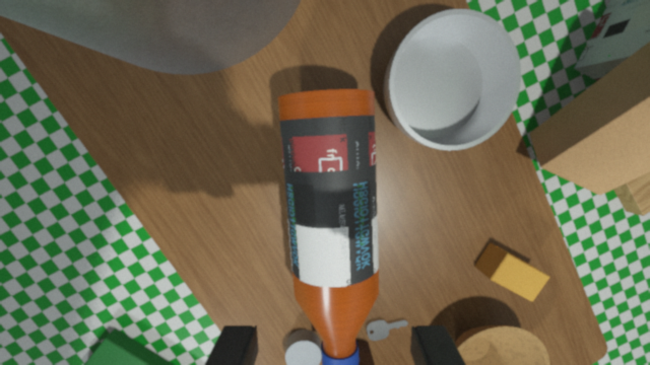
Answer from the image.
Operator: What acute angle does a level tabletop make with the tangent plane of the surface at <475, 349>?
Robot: around 0 deg
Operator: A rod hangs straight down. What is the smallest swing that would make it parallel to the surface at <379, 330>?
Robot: around 89 deg
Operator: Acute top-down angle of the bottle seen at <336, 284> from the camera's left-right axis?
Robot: around 87 deg
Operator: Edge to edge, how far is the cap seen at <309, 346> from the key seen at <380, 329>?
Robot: around 4.3 centimeters
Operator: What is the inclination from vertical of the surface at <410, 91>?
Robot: around 90 deg
